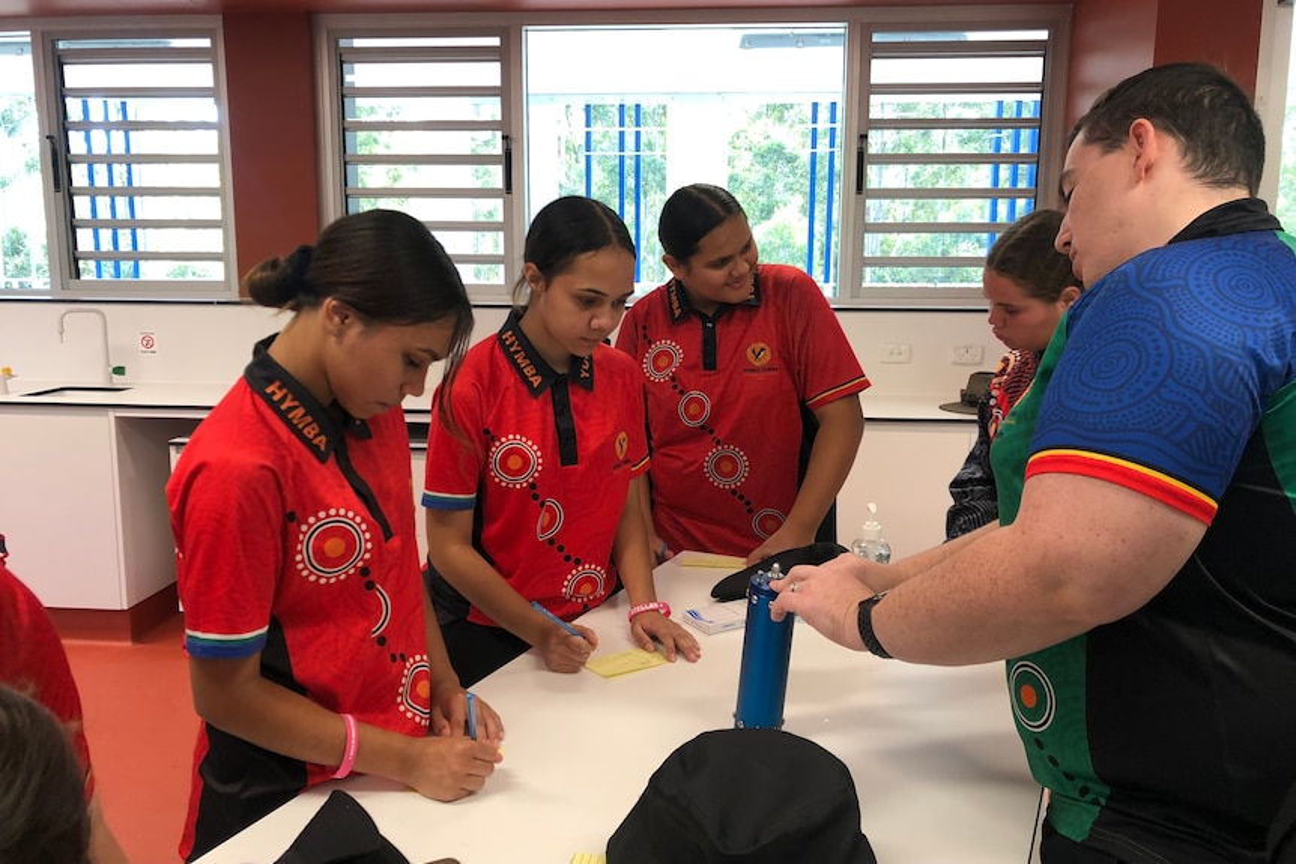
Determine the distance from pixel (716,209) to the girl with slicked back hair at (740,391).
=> approx. 34.6cm
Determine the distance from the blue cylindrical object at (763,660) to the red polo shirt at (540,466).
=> approx. 51.9cm
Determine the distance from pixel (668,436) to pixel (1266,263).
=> approx. 130.3cm
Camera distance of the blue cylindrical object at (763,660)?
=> approx. 144.3cm
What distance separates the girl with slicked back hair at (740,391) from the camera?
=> approx. 224.0cm
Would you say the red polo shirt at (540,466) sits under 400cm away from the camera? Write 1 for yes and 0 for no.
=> 1
